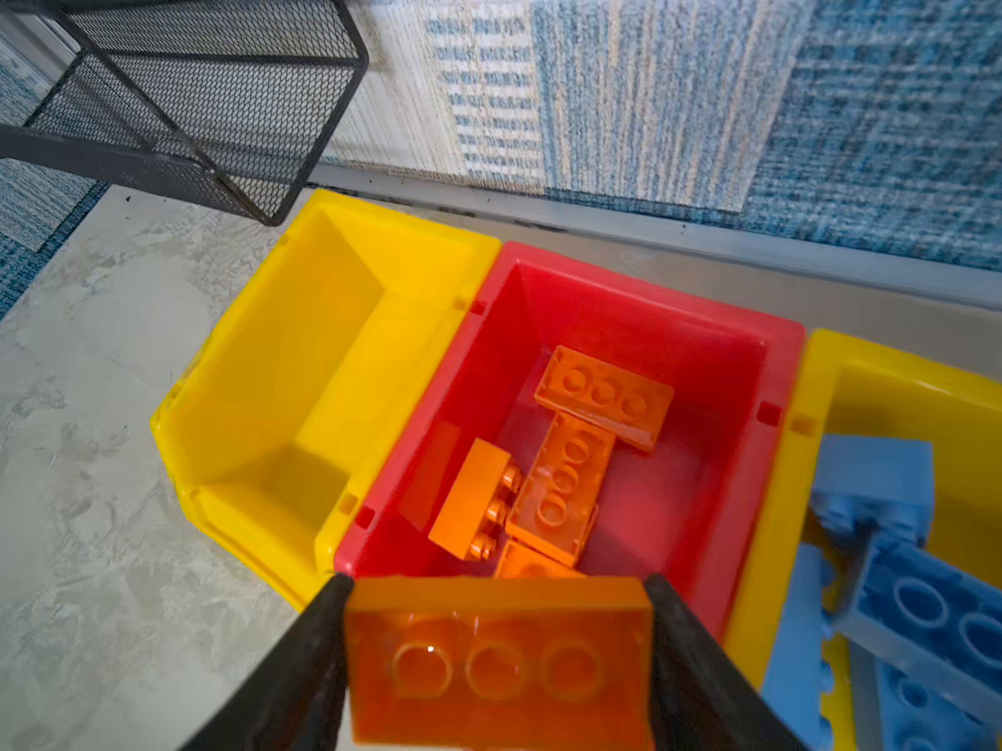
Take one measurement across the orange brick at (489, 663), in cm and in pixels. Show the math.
True span ≈ 5.5 cm
Edge pixels: (349, 663), (650, 663)
Span in the image = 650 - 349 = 301 px
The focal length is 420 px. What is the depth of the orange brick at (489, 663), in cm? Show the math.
Distance from the camera = focal length · true span / span in the image = 420 · 5.5 / 301 = 7.7 cm
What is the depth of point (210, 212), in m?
0.389
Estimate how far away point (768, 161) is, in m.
0.236
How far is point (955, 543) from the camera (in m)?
0.169
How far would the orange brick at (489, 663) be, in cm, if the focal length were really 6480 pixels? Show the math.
Distance from the camera = focal length · true span / span in the image = 6480 · 5.5 / 301 = 118.4 cm
